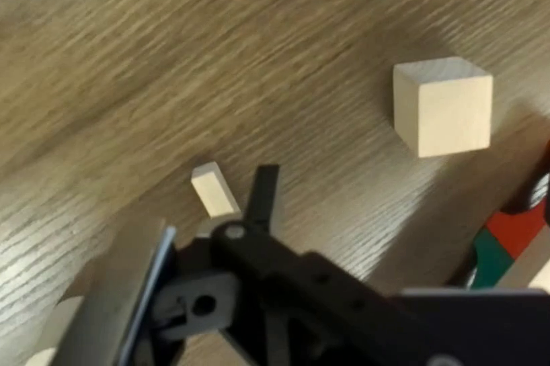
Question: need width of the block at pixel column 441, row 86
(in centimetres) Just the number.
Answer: 3.8

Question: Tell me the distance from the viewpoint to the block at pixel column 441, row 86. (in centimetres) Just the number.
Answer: 17.7

